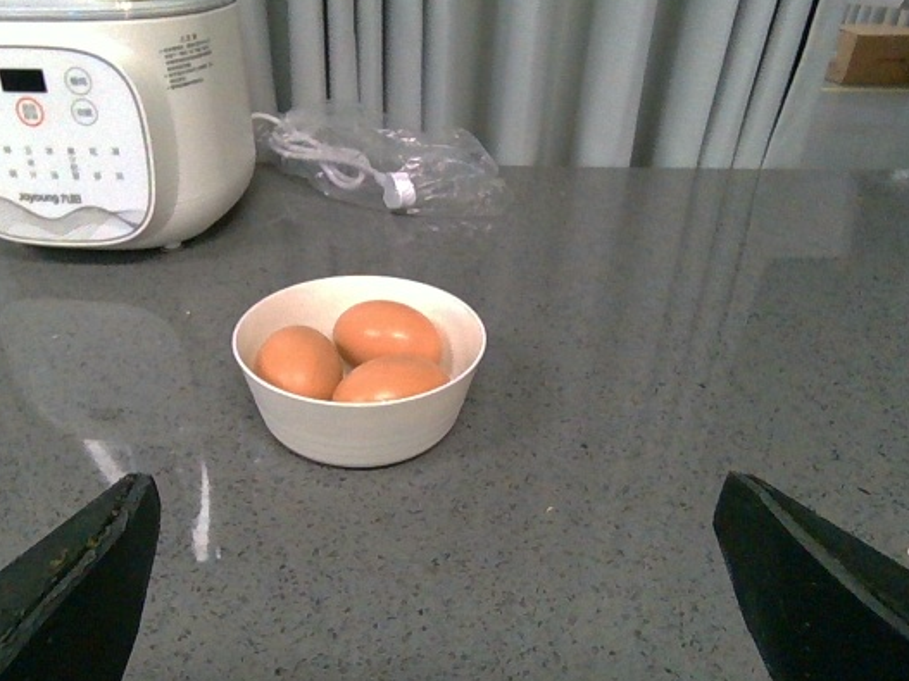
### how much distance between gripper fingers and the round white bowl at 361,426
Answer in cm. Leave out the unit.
18.8

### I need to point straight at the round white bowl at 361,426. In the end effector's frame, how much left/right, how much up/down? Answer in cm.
left by 1.2, then down by 10.6

